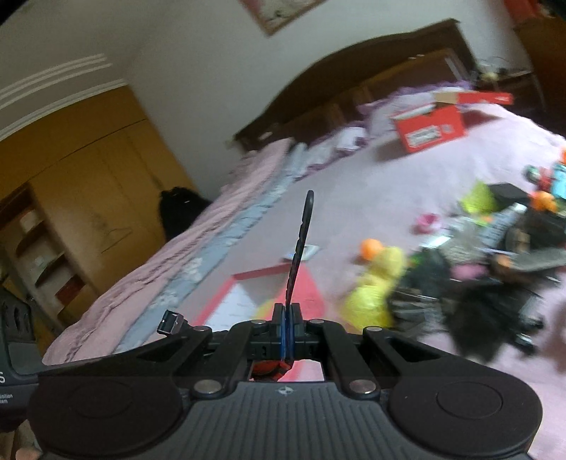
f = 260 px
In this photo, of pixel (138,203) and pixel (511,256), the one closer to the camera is pixel (511,256).
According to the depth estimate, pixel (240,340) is 0.3 feet from the camera.
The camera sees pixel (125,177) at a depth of 7.4 feet.
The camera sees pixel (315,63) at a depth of 5.3 feet.
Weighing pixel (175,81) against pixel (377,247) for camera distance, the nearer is pixel (377,247).
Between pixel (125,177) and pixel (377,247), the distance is 8.7 feet.
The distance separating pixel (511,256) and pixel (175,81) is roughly 9.8 feet.
